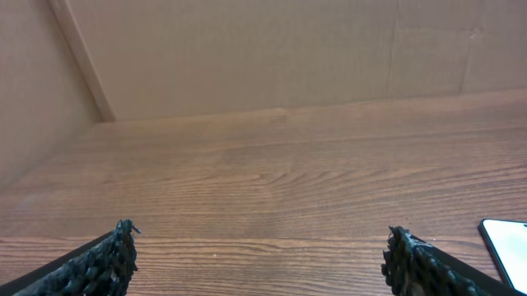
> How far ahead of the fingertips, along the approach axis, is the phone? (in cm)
12.8 cm.
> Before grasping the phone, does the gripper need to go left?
No.
